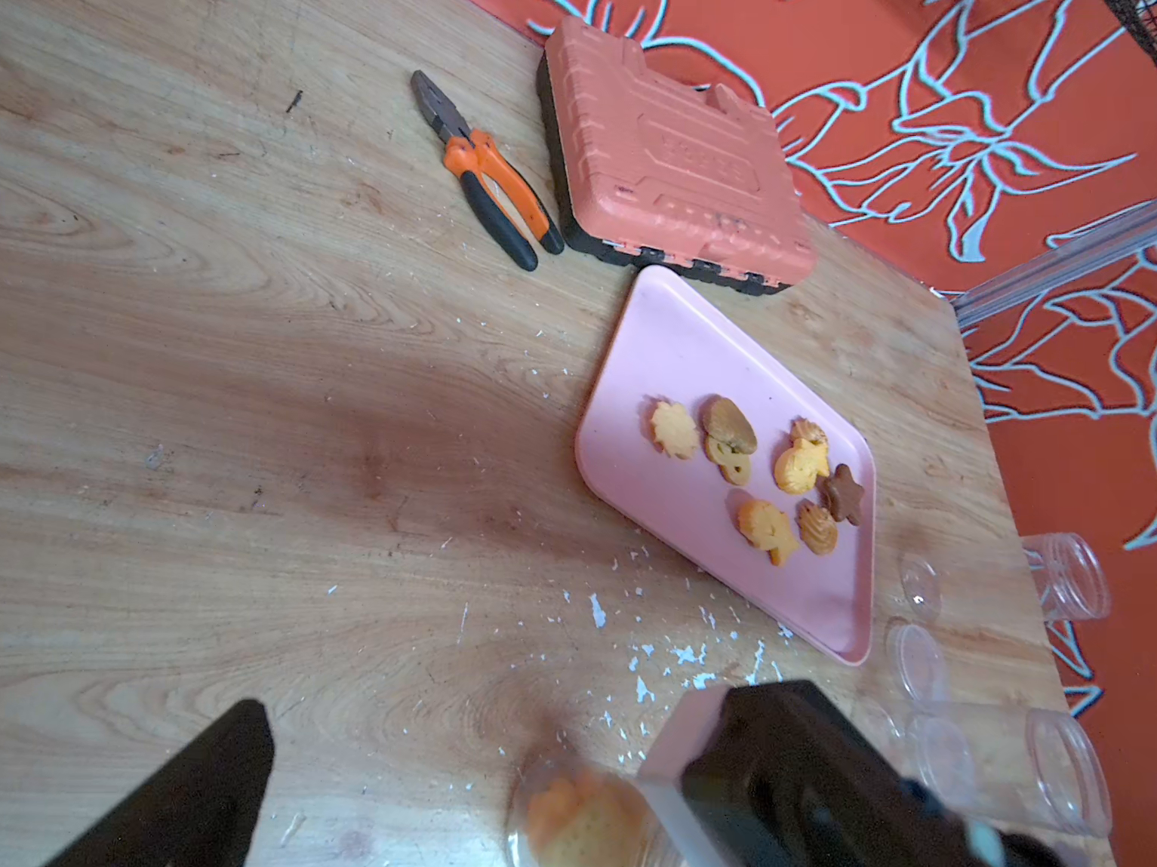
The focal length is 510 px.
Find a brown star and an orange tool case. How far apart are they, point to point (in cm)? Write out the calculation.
Brown star: pixel (843, 495), depth ≈ 45.0 cm
Orange tool case: pixel (672, 177), depth ≈ 41.3 cm
Gap across the image ≈ 29.6 cm
Depth gap = 45.0 - 41.3 = 3.7 cm
Total distance = √(gap across the image² + depth gap²) = √(29.6² + 3.7²) = 29.8 cm
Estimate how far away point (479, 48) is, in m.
0.45
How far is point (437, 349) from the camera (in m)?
0.34
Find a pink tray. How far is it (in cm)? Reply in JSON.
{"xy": [681, 356], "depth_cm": 43.9}
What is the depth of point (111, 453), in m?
0.24
